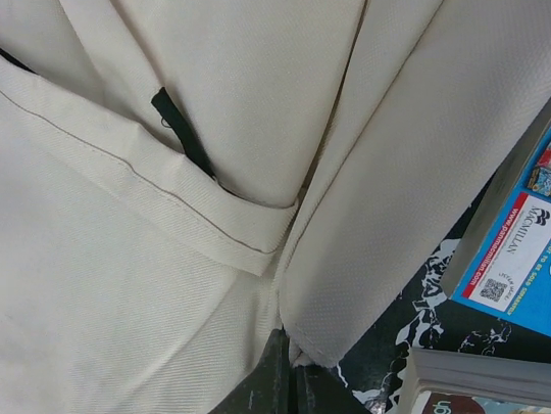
camera-to-surface at (347, 374) distance	310 millimetres
farther object (the surface at (142, 316) | the surface at (192, 80))	The surface at (142, 316)
point-to-point distance the surface at (194, 243)–the surface at (65, 327)	111 millimetres
